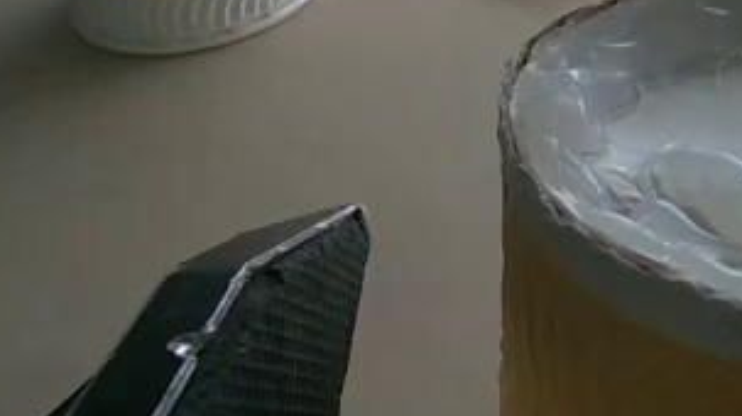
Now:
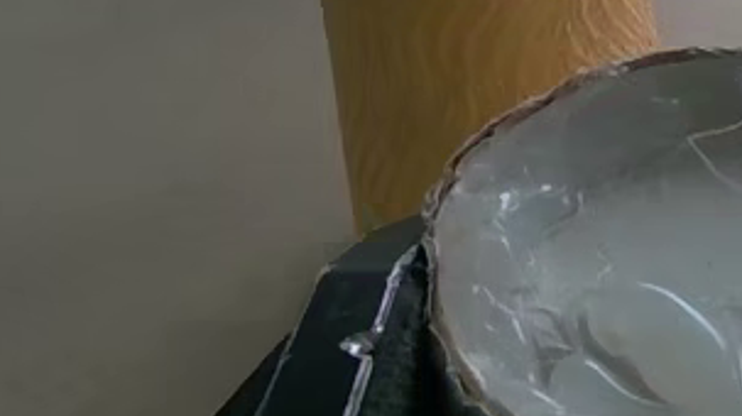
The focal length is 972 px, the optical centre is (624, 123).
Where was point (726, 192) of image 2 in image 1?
moved
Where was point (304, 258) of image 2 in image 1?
out of view
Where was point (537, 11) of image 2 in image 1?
out of view
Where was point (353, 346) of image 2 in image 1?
on the gripper
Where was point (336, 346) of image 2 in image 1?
on the gripper
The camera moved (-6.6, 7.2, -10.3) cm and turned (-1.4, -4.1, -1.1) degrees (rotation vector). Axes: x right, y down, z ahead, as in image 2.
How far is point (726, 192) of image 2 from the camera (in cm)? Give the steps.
Match in image 1: it moved, so can't triangulate
Estimated depth: about 9.1 cm
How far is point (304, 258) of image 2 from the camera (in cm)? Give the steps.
Match in image 1: out of view, so can't triangulate
Estimated depth: about 20.5 cm
